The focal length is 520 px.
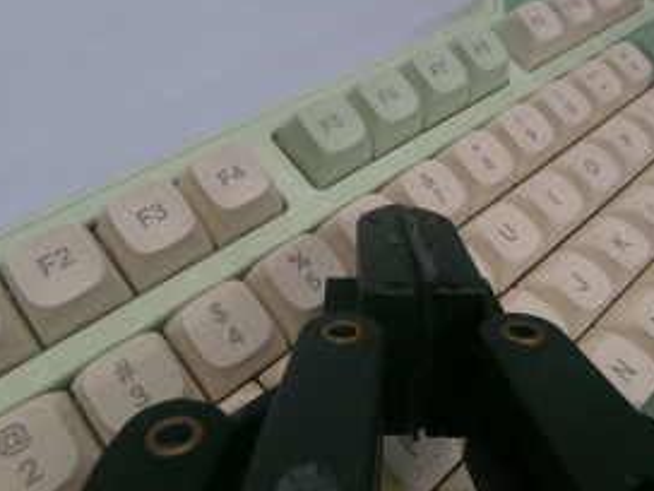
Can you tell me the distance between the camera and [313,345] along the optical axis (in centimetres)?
7.0

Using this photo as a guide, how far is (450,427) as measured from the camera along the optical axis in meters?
0.080

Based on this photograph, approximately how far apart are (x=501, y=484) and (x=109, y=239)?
0.080 metres

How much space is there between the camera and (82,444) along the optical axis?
0.281ft

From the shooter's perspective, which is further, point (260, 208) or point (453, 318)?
point (260, 208)

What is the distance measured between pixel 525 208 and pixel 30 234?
109mm

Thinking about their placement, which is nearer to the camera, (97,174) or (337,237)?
(337,237)

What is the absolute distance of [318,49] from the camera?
19.9 centimetres

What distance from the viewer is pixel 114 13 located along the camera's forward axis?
7.63 inches

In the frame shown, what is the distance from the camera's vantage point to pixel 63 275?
0.314ft

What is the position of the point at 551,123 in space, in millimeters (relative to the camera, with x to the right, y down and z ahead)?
(63, -34, 144)

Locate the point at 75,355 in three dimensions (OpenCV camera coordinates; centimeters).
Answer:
(-4.6, 2.0, 9.7)

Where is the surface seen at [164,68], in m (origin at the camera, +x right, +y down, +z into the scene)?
(-0.056, -0.061, 0.182)

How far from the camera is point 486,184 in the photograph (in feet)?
0.415

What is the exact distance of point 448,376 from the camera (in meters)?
0.078

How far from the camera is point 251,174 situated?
114 mm

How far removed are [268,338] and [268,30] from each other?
143mm

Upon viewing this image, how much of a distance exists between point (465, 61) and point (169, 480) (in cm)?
13.3

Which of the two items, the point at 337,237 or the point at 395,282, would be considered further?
the point at 337,237

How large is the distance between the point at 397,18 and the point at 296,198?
131 millimetres

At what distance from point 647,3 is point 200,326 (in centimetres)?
20.3

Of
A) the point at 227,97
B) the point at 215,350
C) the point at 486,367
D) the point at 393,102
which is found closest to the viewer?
the point at 486,367

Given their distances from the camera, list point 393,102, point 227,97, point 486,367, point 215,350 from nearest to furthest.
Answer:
point 486,367, point 215,350, point 393,102, point 227,97
